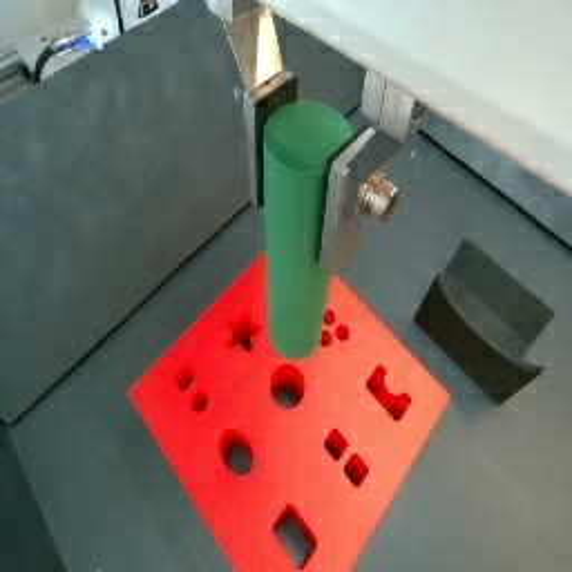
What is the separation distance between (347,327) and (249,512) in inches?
6.67

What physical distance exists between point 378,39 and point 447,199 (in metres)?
0.510

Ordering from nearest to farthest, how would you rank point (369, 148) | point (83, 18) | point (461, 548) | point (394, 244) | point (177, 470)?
point (369, 148), point (177, 470), point (461, 548), point (394, 244), point (83, 18)

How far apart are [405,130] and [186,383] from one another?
0.320 metres

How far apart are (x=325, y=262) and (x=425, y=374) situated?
272 millimetres

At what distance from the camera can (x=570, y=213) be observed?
0.506m

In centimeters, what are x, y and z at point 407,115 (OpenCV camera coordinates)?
(3.6, -3.7, 9.8)

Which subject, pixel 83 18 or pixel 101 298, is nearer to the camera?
pixel 101 298

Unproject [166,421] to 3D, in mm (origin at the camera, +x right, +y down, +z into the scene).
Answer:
(-108, 95, 333)

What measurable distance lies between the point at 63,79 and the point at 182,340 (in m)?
0.236

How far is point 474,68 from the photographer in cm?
6.3

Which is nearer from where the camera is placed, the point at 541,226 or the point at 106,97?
the point at 106,97

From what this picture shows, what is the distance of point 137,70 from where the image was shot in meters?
0.399

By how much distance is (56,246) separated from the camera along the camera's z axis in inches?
14.74

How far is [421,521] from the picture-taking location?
1.144ft

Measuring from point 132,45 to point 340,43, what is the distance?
1.308 feet

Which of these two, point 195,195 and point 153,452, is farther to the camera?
point 195,195

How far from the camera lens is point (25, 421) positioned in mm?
379

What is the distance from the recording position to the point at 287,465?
320 millimetres

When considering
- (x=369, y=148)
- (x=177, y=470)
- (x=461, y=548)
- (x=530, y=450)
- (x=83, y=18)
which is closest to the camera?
(x=369, y=148)

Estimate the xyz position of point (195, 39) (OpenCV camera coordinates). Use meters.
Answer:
(-0.104, -0.232, 0.430)

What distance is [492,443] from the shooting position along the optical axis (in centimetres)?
38.0

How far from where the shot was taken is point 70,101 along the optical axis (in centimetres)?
36.4
